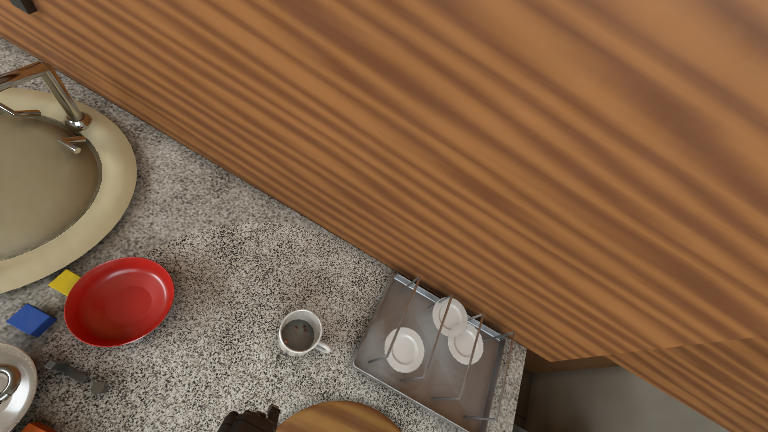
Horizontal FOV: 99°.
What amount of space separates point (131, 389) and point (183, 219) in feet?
1.225

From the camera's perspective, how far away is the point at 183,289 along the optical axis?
751 mm

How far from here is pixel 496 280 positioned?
76.5cm

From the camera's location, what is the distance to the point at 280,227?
2.923ft

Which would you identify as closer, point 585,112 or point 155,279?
point 585,112

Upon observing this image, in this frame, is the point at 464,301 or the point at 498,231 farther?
the point at 464,301

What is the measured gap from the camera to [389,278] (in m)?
0.924

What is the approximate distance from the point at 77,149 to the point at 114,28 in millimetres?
290

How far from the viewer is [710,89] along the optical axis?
34.1 cm

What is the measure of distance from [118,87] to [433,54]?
0.837 metres

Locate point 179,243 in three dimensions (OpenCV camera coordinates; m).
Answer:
(-0.489, 0.066, 0.792)

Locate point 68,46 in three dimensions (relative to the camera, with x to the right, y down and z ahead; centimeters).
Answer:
(-74.8, -40.2, 78.5)

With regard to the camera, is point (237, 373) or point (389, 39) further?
point (237, 373)

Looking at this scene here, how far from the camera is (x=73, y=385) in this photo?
24.41 inches

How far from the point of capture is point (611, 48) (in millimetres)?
350

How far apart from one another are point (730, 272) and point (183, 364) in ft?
3.204

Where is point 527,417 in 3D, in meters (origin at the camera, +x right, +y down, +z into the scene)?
(0.772, 1.084, 1.782)

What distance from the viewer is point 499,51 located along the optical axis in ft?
1.305

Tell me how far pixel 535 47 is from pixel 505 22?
45mm

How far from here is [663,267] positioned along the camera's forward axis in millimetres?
536

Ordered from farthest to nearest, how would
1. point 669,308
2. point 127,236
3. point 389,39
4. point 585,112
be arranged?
point 127,236 → point 669,308 → point 389,39 → point 585,112

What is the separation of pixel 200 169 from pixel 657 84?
3.137 feet

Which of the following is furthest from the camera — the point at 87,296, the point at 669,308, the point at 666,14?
the point at 87,296
